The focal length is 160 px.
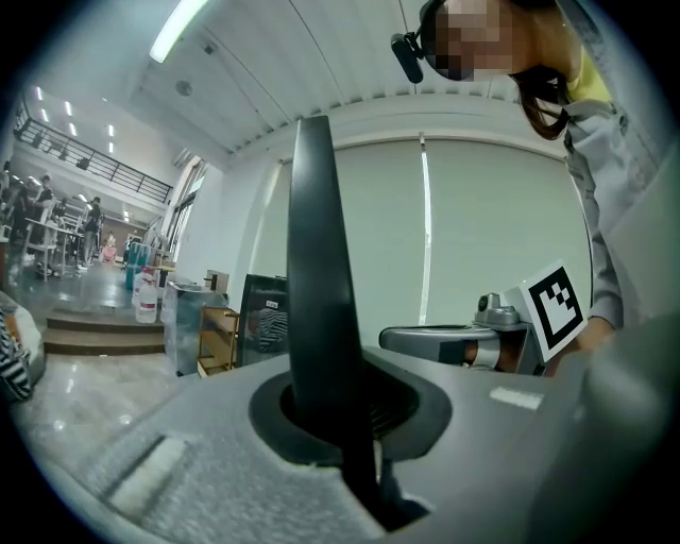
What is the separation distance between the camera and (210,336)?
1.114 m

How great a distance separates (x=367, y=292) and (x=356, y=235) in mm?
477

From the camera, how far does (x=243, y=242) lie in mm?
1561

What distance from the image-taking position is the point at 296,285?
0.069 m

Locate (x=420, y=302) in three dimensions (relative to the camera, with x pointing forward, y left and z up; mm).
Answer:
(1051, -551, -246)

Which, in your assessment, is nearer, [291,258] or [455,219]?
[291,258]

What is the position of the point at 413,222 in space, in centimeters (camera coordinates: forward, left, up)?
(115.9, -55.7, 34.8)

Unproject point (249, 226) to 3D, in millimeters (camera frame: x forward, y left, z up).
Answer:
(1605, 1024, 449)

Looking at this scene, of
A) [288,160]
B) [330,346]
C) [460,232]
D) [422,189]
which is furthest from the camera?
[288,160]

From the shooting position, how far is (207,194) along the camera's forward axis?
225.8 cm

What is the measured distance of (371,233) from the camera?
126.5 cm

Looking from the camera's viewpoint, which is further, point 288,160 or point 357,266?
point 288,160

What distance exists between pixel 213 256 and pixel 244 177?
1128 millimetres

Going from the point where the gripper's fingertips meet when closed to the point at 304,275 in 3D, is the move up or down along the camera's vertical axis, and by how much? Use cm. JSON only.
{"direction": "up", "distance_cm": 5.0}

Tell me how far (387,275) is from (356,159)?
120.5 cm

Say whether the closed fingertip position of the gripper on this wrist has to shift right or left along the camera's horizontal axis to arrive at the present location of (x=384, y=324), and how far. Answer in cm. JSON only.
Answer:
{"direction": "right", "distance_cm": 30.0}

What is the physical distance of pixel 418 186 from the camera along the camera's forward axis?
118.8cm

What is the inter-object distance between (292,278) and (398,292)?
1147 mm

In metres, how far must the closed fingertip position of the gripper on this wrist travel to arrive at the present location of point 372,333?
1.130

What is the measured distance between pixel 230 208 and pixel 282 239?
0.990 meters

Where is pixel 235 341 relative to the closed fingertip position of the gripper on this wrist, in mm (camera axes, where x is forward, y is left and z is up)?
(754, 688, -423)

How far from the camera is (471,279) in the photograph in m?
0.948

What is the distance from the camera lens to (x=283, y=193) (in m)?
1.730

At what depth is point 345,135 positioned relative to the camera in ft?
4.621

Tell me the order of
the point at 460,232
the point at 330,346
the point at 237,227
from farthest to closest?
1. the point at 237,227
2. the point at 460,232
3. the point at 330,346

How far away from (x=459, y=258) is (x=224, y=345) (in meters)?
1.915
